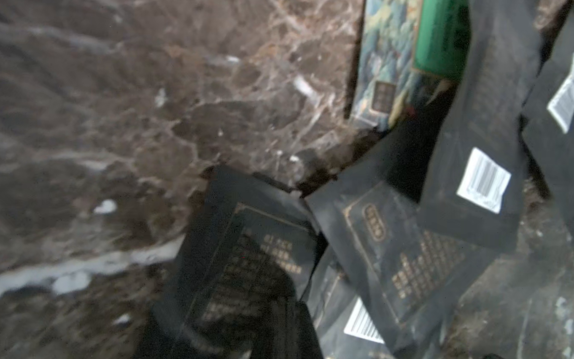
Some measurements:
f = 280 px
**How far is the spot at pixel [505, 118] away from the black tea bag @ [244, 224]?**
99 mm

**What's the range from the camera to the spot at pixel [72, 190]?**
74 mm

**At what distance from the camera does the black tea bag @ [244, 224] appear?**
89 mm

**What's the distance to the spot at pixel [505, 118] from the camera position?**
100 mm

**Between the spot at pixel [157, 279] and the spot at pixel [156, 282], what's the distance?**
1 mm

**What is the distance between the spot at pixel [536, 118] and the spot at pixel [551, 327], measured point to point?**
142 mm

**Please compare the spot at pixel [157, 279] and the spot at pixel [551, 327] and say which is nearer to the camera.**
the spot at pixel [157, 279]

**How far away does the spot at pixel [259, 187] sit from the point where this was shot?**
90 mm

